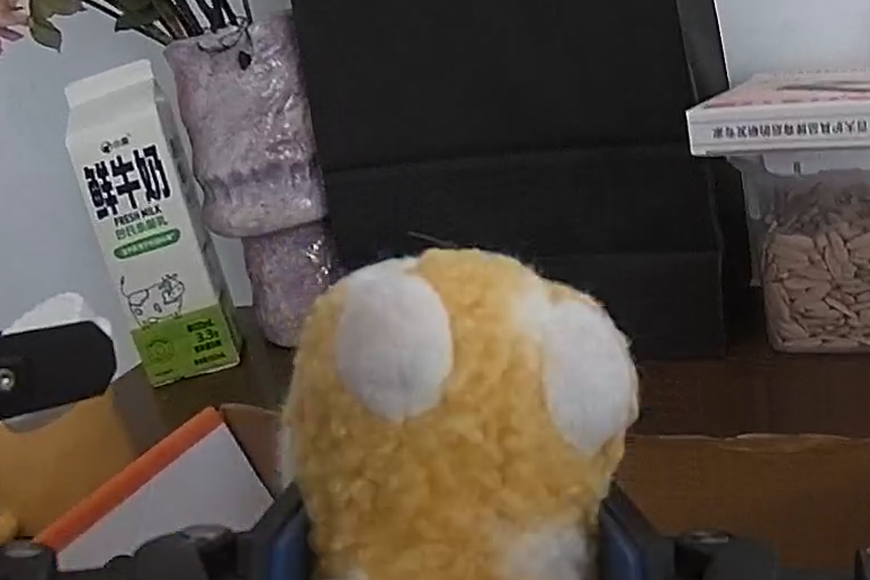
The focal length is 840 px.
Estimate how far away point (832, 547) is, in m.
0.255
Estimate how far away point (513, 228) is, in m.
0.497
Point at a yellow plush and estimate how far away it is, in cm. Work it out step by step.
Location: (464, 393)
Edges: (301, 494), (605, 489)
Size in pixels = sqrt((605 - 301)^2 + (494 - 489)^2) = 304 px
True size: about 4.1 cm
Distance from the camera = focal length * true size / size in pixels = 840 * 4.1 / 304 = 11.3 cm
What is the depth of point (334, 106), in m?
0.528
